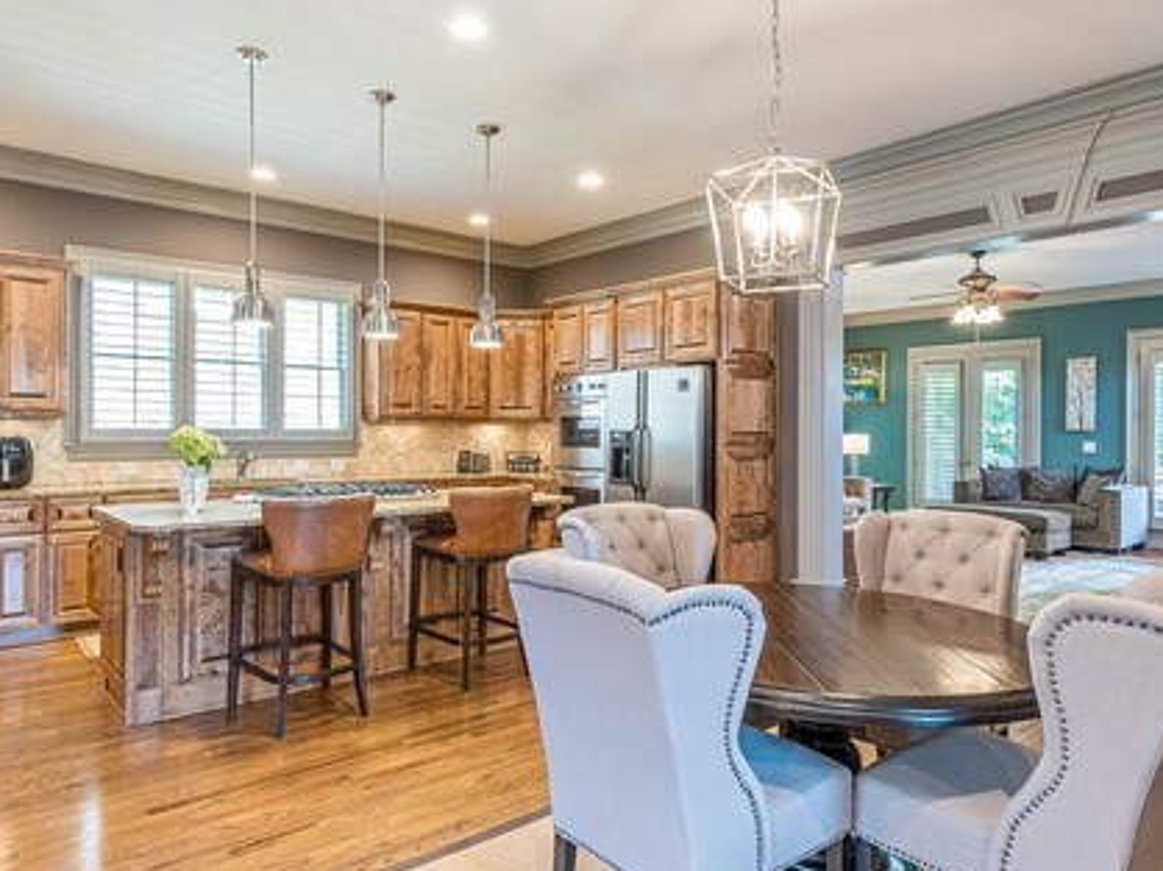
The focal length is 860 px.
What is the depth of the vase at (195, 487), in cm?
387.7
